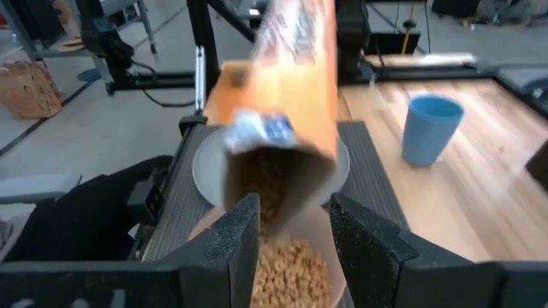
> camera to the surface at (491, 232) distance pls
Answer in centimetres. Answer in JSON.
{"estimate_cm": 37.3}
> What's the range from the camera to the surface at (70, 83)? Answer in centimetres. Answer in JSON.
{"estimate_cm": 279.8}
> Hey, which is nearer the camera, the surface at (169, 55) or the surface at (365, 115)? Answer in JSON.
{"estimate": "surface at (365, 115)"}
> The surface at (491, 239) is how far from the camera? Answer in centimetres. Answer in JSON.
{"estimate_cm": 36.4}
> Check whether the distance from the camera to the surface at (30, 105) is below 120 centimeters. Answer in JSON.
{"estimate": false}
